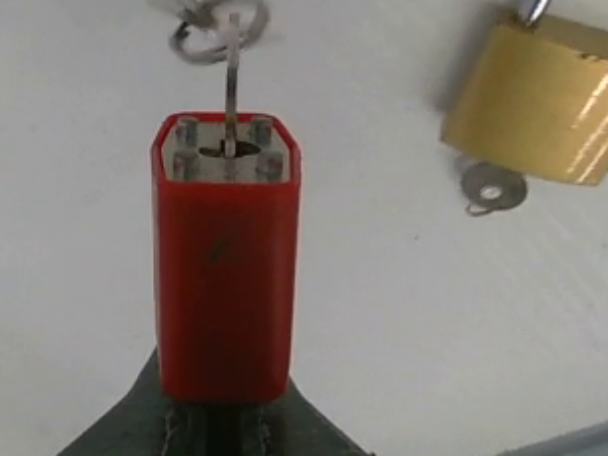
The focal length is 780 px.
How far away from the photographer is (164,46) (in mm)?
233

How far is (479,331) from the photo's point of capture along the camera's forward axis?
0.984 ft

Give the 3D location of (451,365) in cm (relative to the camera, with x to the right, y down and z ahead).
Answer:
(5.8, 5.4, 31.5)

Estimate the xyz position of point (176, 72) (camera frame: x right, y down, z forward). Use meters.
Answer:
(-0.039, -0.048, 0.238)

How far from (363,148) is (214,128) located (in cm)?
14.8

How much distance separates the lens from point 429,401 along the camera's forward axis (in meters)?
0.331

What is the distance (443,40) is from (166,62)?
0.081 m

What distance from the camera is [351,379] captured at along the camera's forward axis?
328mm

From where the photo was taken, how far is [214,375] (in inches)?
3.90

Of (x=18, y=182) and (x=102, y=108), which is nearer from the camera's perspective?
(x=102, y=108)

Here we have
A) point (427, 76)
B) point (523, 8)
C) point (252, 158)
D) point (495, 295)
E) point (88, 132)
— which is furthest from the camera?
point (495, 295)

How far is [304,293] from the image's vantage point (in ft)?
0.974

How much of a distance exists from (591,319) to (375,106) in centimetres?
11.8

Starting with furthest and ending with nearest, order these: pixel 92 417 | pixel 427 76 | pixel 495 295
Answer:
pixel 92 417 → pixel 495 295 → pixel 427 76

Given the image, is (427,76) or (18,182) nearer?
(427,76)

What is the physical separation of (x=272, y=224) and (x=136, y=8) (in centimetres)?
15.3

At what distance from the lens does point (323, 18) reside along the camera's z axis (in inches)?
8.73

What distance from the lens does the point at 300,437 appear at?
0.089m

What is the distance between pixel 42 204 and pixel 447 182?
0.144 metres

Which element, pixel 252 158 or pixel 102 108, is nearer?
pixel 252 158

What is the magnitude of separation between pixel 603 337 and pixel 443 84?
123mm

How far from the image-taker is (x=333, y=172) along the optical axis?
0.257 meters

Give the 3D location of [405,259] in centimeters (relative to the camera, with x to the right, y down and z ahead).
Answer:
(3.5, 1.1, 28.0)
